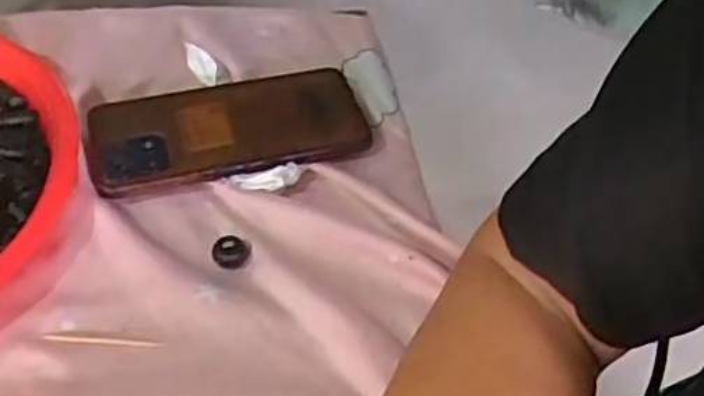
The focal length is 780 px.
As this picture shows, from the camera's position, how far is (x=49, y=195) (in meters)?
0.44

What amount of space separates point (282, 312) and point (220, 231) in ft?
0.21

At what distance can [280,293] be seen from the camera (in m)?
0.41

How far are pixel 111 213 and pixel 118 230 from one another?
0.042 feet

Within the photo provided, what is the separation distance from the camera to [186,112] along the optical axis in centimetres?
48.5

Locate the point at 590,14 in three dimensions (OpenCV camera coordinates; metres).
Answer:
(0.409, -0.314, 1.340)

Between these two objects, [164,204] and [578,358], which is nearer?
[578,358]

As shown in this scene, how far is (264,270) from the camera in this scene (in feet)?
1.39

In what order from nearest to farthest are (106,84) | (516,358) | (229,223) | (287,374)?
(516,358) → (287,374) → (229,223) → (106,84)

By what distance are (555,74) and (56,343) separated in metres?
1.50

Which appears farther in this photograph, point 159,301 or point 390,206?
point 390,206

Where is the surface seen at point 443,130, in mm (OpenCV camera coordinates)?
(195, -143, 1672)

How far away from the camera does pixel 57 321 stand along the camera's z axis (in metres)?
0.40

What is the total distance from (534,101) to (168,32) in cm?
130.4

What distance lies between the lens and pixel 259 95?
1.648ft

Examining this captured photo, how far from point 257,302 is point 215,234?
5.2cm

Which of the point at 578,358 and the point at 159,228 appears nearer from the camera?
the point at 578,358

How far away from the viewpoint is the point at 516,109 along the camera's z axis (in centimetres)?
173.8

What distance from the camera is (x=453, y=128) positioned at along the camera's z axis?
1.69 meters

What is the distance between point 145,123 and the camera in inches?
18.62

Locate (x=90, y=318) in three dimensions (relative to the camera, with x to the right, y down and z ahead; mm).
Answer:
(-133, 61, 401)

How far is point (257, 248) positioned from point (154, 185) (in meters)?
0.07

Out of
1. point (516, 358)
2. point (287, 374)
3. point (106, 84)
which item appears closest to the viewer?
point (516, 358)
